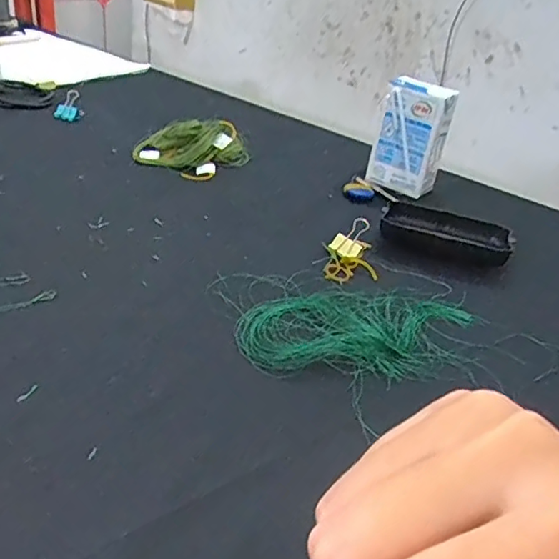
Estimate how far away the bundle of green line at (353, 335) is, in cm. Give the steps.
Opposite edges: (235, 339), (456, 354)
Physical size ~ 15.1 cm
Apparent size = sqrt((456 - 235)**2 + (354 - 339)**2) = 222 px
Focal length ~ 570 px
Distance from the camera = focal length * physical size / apparent size = 570 * 15.1 / 222 = 38.8 cm
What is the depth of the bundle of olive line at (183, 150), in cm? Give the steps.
Opposite edges: (131, 155), (250, 155)
Physical size ~ 12.7 cm
Apparent size = 250 - 131 = 119 px
Distance from the camera = focal length * physical size / apparent size = 570 * 12.7 / 119 = 60.8 cm
